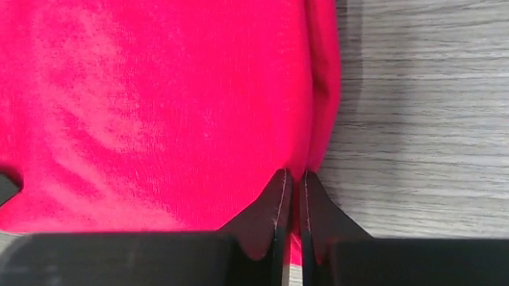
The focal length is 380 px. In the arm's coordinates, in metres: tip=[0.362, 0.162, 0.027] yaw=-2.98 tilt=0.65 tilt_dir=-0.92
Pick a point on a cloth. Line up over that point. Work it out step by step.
Cloth: at (167, 55)
Going straight down, the gripper lands at: (295, 179)
Error right in the picture ≈ -0.055 m
Error up in the picture ≈ 0.046 m
Picture right, in the arm's axes = (cos(yaw), sin(yaw)) = (cos(-2.98), sin(-2.98)) = (-0.987, -0.161)
Picture up, in the arm's axes = (-sin(yaw), cos(yaw)) = (0.161, -0.987)
Move = error right × picture right + error up × picture up = -0.055 × (-0.987, -0.161) + 0.046 × (0.161, -0.987) = (0.062, -0.037) m
Goal = tip + move = (0.362, 0.162) + (0.062, -0.037) = (0.424, 0.125) m
Distance to move = √(0.062² + (-0.037)²) = 0.072 m
Lined up to begin with (within 0.02 m)? 0.072 ≥ 0.02, so no
